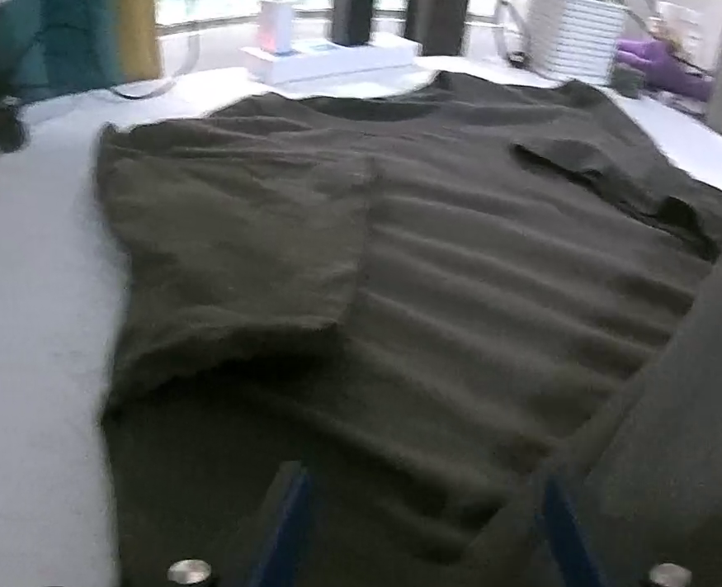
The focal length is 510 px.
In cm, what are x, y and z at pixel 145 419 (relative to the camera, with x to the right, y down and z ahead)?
(-7.6, 4.2, 16.2)

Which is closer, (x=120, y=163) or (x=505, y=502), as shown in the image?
(x=505, y=502)

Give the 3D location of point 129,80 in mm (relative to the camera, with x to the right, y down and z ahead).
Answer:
(-256, -234, 480)

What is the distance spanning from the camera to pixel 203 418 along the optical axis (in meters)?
0.167

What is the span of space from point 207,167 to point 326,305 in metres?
0.142

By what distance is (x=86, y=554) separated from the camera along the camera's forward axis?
0.439 feet

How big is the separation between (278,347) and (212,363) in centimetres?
2.4

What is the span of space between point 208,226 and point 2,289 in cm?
12.5

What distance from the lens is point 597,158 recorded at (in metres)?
0.330

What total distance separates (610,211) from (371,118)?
7.65 inches

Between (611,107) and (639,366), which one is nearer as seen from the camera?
(639,366)

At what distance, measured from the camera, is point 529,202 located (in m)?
0.303

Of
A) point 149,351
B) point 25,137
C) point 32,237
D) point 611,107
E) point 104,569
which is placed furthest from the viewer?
point 611,107

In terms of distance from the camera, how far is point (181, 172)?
0.927ft

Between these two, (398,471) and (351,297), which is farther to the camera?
(351,297)

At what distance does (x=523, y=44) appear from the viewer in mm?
571

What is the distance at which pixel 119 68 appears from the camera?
46.3 cm

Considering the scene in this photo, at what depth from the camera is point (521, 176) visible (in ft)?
1.089

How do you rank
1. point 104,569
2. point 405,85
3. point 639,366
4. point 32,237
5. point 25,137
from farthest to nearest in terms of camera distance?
1. point 405,85
2. point 25,137
3. point 32,237
4. point 639,366
5. point 104,569

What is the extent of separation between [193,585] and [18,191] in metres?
0.348

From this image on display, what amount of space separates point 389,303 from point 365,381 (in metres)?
0.045

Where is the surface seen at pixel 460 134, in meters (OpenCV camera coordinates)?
(0.074, -0.126, 0.379)

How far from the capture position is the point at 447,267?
0.250 meters
